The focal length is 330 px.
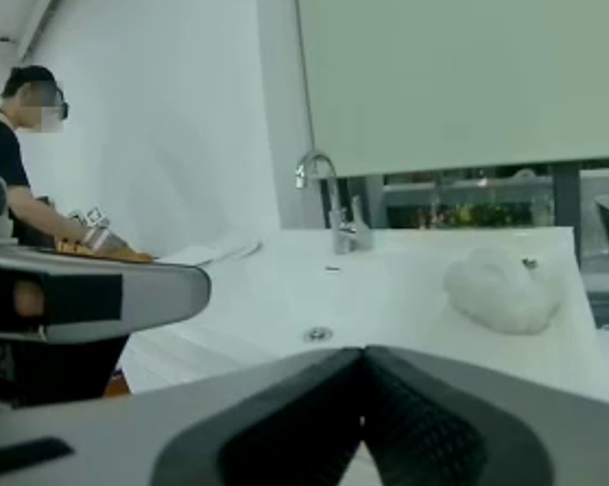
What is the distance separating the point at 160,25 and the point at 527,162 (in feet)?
4.679

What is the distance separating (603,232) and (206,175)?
1695 mm

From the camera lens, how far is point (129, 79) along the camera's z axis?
137.0 cm

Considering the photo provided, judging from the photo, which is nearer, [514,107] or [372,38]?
[514,107]

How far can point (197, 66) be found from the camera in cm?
104.8

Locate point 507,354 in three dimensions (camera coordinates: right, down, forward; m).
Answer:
(0.230, 0.141, 0.341)

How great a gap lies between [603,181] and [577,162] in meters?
0.728

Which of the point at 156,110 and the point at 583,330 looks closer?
the point at 583,330

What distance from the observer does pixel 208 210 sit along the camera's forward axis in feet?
3.934

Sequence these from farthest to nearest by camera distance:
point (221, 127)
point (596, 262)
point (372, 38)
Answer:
point (596, 262), point (221, 127), point (372, 38)

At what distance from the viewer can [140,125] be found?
137.8 cm

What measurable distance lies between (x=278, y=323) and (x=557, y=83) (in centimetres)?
84.5

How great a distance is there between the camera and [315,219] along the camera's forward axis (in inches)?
44.24

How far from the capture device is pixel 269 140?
0.941 metres

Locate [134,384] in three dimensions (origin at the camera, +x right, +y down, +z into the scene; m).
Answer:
(-0.457, 0.384, 0.856)

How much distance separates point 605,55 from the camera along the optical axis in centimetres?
47.5

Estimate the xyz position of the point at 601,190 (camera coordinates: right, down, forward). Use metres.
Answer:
(1.281, -0.177, 1.066)

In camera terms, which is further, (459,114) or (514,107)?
(459,114)

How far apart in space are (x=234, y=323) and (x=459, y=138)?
0.701 metres

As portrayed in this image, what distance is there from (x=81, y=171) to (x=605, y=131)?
2.651 meters

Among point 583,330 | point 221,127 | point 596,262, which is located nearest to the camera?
point 583,330

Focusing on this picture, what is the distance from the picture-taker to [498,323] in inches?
15.12

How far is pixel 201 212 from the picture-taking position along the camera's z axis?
48.28 inches
